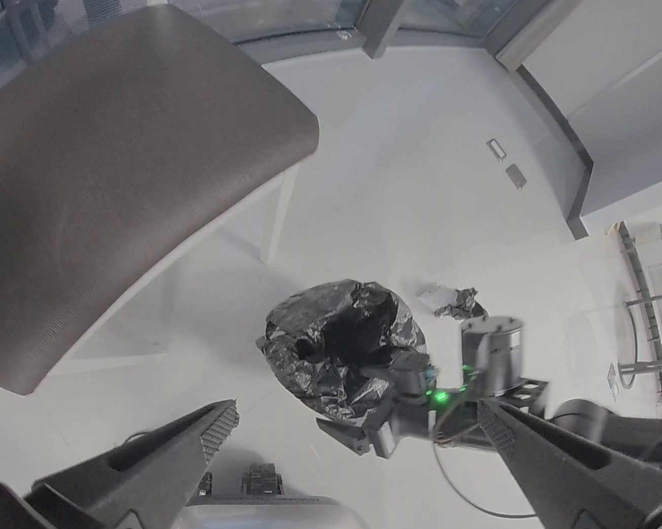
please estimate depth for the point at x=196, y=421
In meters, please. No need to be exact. 0.08 meters
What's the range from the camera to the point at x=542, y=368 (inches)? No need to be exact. 32 inches
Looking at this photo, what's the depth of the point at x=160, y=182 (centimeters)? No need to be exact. 18 centimeters
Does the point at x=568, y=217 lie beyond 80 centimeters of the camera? yes
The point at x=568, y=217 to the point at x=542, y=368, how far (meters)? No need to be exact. 0.95 meters
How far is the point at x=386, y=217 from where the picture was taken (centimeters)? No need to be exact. 78 centimeters
